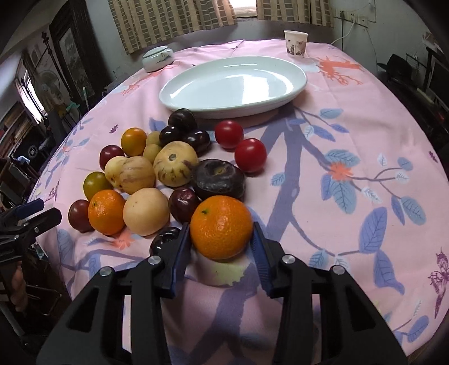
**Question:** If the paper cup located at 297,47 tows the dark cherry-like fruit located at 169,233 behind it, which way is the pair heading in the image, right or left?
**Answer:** right

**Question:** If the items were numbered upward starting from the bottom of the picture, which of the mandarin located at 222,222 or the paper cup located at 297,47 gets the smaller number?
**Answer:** the mandarin

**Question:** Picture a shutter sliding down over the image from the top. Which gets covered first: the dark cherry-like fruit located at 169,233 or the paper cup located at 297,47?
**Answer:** the paper cup

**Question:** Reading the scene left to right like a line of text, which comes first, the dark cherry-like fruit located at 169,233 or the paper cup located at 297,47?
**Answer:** the dark cherry-like fruit

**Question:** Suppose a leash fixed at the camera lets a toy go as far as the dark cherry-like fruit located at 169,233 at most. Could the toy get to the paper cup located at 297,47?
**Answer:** no

